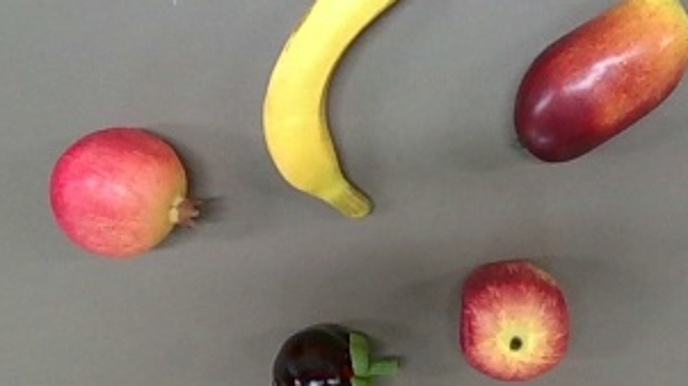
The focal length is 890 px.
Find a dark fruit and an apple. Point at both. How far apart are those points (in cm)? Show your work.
Dark fruit: pixel (321, 375), depth ≈ 54.1 cm
Apple: pixel (513, 320), depth ≈ 51.5 cm
Gap across the image ≈ 12.1 cm
Depth gap = 54.1 - 51.5 = 2.6 cm
Total distance = √(gap across the image² + depth gap²) = √(12.1² + 2.6²) = 12.4 cm
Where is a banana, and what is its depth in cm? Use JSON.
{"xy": [332, 65], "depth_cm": 52.3}
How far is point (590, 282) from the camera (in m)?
0.573
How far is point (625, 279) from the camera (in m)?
0.572
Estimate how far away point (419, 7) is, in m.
0.546
